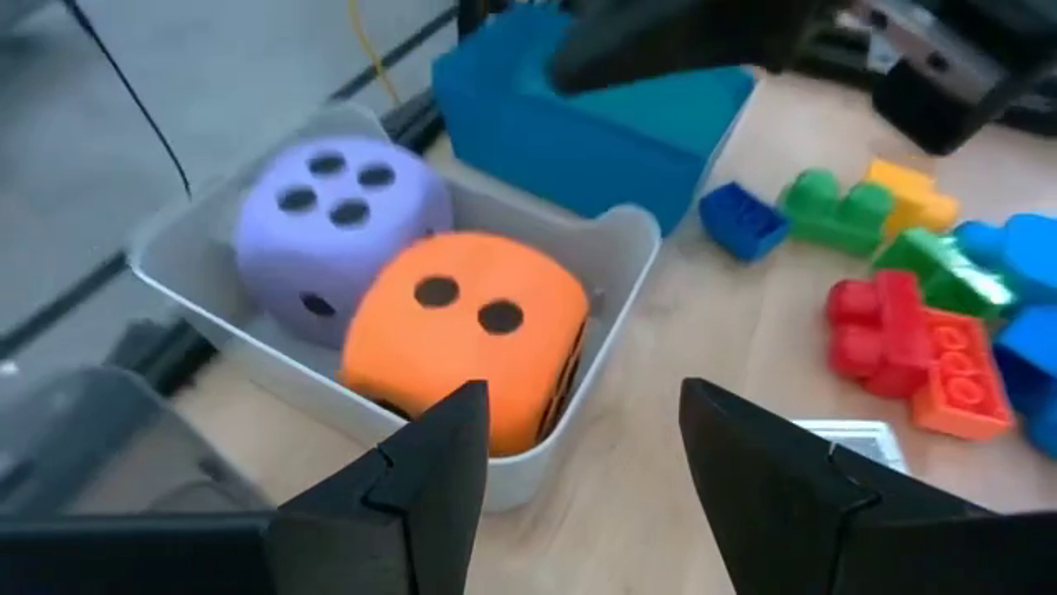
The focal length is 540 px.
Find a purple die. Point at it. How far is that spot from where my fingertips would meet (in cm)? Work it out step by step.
Where the fingertips would meet: pixel (582, 397), depth ~ 11.0 cm
Purple die: pixel (347, 199), depth ~ 23.5 cm
Forward = object depth - fingertip depth = 23.5 - 11.0 = 12.5 cm
Right of the fingertips ~ -9.2 cm
Down from the fingertips ~ -6.5 cm
Distance = sqrt(forward**2 + right**2 + down**2) = sqrt(12.5**2 + (-9.2)**2 + (-6.5)**2) = 16.8 cm
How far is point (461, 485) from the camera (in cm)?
8.0
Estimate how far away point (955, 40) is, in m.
0.15
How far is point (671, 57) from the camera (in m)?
0.16
